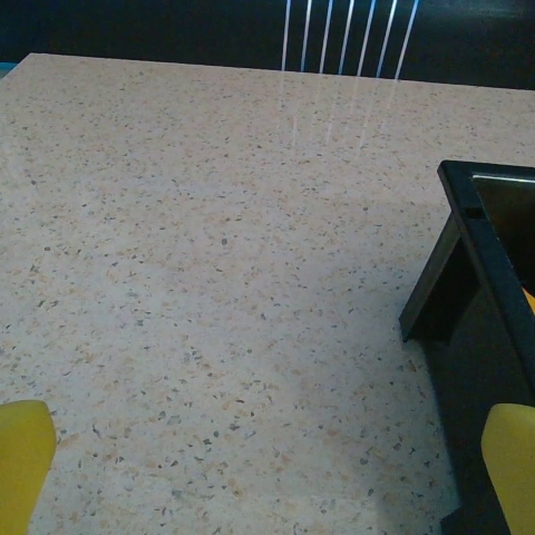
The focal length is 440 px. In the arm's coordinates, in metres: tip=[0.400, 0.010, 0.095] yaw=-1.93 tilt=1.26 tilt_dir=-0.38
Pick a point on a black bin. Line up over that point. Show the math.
Black bin: pixel (534, 229)
Spot straight below the gripper: (250, 531)
Offset right in the picture ~ 0.119 m
Offset up in the picture ~ 0.106 m
Picture right, in the arm's axes = (cos(yaw), sin(yaw)) = (cos(-1.93), sin(-1.93)) = (-0.352, -0.936)
Picture up, in the arm's axes = (-sin(yaw), cos(yaw)) = (0.936, -0.352)
Move = offset right * picture right + offset up * picture up = 0.119 * (-0.352, -0.936) + 0.106 * (0.936, -0.352) = (0.057, -0.149) m
Goal = tip + move = (0.400, 0.010) + (0.057, -0.149) = (0.457, -0.139) m
Length of the move = sqrt(0.057**2 + (-0.149)**2) = 0.160 m
Lined up to begin with (within 0.02 m)? 0.160 >= 0.02, so no
